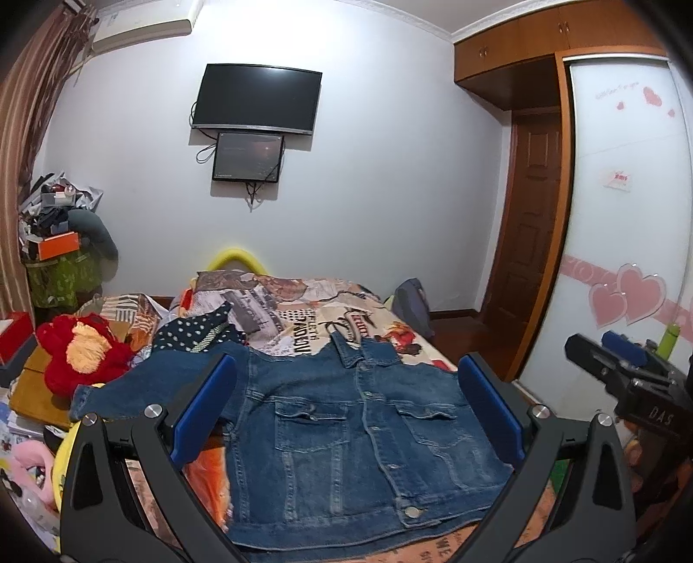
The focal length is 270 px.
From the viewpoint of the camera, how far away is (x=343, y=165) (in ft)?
5.186

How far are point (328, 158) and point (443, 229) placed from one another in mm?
1056

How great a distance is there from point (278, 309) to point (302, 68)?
1478 mm

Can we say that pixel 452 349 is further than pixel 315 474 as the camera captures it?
Yes

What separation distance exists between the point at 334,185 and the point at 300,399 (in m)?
1.418

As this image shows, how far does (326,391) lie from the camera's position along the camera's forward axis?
1.588ft

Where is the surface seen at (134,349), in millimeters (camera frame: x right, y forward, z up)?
(-745, 692, -247)

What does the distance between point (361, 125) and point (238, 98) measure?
801 mm

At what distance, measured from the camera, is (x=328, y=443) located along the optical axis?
346 millimetres

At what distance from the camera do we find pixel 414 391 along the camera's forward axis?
1.773 ft

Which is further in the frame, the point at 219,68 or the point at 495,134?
the point at 495,134

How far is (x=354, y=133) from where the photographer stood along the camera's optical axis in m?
1.530

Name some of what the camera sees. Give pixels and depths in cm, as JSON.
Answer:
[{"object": "sleeve", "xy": [143, 381], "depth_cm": 35.3}, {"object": "denim jacket", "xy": [355, 433], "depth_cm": 37.9}, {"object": "bed", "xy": [390, 320], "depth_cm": 91.6}]

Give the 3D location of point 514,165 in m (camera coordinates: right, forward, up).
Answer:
(1.475, 1.856, 1.008)

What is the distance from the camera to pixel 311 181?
1552 mm

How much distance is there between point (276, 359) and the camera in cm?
54.6

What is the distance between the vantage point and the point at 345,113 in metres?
1.465

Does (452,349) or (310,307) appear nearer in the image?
(310,307)
